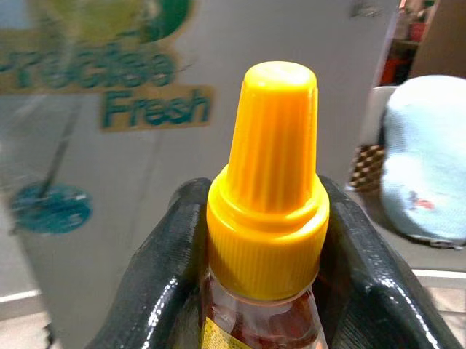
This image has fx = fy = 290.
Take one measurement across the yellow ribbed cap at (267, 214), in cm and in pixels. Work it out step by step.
Physical size ~ 5.3 cm
Endpoints: (267, 62), (267, 299)
Apparent size = 299 - 62 = 237 px
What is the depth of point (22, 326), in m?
0.893
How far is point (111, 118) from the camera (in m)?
0.275
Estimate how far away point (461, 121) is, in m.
0.823
